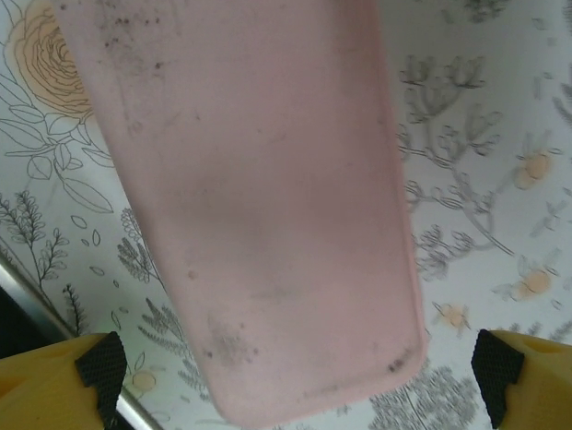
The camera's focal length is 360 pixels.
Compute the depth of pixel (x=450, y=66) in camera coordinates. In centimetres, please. 14 cm
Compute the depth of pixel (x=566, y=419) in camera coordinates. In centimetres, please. 6 cm
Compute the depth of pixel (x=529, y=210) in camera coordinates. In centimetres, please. 16 cm
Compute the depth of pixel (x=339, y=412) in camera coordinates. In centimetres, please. 18 cm
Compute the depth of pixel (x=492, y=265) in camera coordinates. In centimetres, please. 17 cm
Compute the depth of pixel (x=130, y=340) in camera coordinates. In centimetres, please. 16 cm
